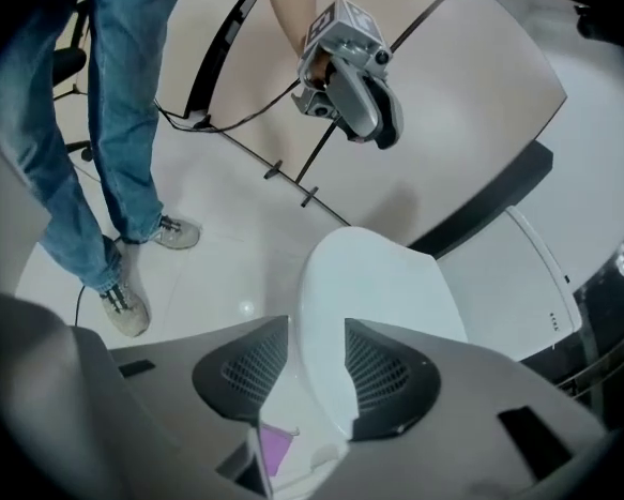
Can you tell how far the spot at pixel [339, 148] is from the camera? Round it. Spell it out. eighty-one centimetres
What is the Euclidean distance between the spot at pixel [279, 275] and the spot at pixel [369, 224]? Round it. Spell it out. seventy-two centimetres
Which one is more distant from the lens: the spot at pixel [279, 275] or the spot at pixel [393, 108]? the spot at pixel [279, 275]
The spot at pixel [289, 283] — depth? Round it. Spell it out. sixty-five centimetres
Estimate how far from the lens the spot at pixel [228, 184] is. Round it. Spell it out. seventy-five centimetres
How far from the camera would you say the spot at pixel [414, 263] is? Round it. Spell it out. thirty-five centimetres
